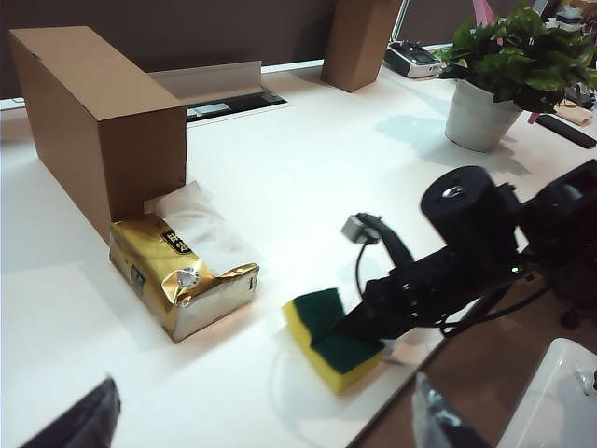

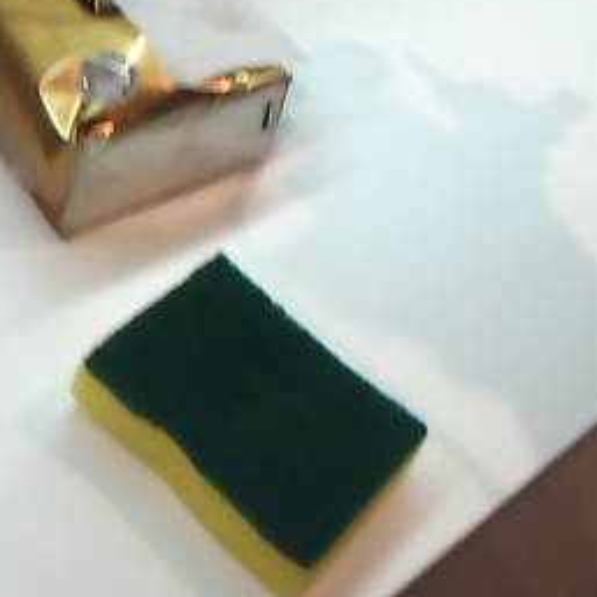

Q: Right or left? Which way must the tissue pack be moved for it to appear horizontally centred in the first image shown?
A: right
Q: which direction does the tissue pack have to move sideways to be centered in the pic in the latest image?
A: right
